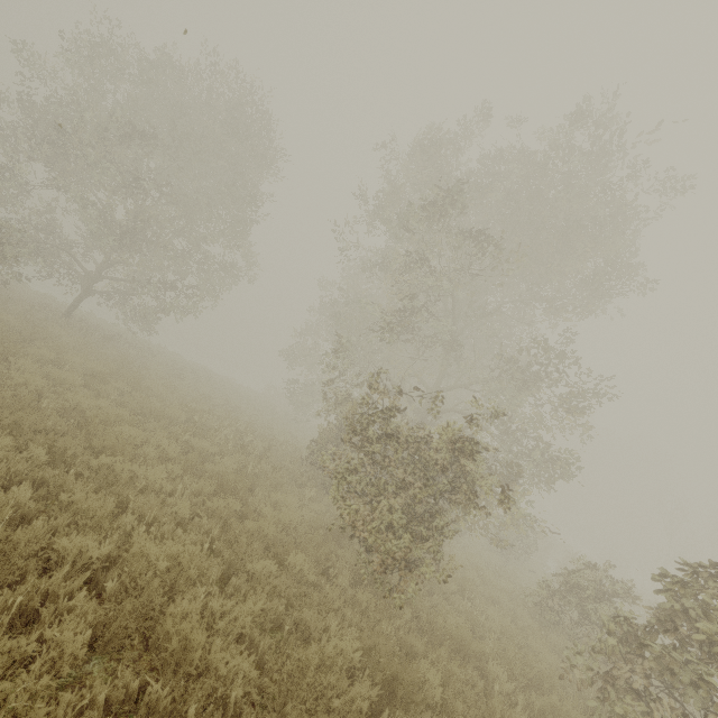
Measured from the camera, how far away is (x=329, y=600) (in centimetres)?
533

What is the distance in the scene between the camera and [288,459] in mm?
11836

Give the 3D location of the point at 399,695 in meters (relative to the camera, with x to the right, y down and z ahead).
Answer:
(0.45, 3.72, 3.97)

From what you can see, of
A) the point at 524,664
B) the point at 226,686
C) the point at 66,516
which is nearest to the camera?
the point at 226,686

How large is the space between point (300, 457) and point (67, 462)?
8.26m

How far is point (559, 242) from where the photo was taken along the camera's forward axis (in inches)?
556

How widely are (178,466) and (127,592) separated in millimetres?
3491

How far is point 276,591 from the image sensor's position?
197 inches

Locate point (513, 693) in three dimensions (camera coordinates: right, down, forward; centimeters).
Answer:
(240, 521, 558)

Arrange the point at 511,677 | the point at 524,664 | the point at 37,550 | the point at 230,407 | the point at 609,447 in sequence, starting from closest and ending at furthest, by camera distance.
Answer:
1. the point at 37,550
2. the point at 511,677
3. the point at 524,664
4. the point at 230,407
5. the point at 609,447

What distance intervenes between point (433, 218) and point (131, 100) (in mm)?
15756

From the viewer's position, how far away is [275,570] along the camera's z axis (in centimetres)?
533

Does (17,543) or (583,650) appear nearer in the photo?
(17,543)

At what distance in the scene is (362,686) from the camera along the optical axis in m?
3.64

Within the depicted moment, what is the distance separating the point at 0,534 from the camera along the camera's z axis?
11.5 ft

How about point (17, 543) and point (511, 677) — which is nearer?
point (17, 543)

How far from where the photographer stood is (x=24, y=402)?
6.18 m

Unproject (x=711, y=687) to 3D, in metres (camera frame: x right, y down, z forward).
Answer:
(4.78, 4.45, 4.86)

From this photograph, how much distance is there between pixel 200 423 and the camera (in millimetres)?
12195

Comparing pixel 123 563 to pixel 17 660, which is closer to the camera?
pixel 17 660

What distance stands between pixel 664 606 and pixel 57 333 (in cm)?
1860
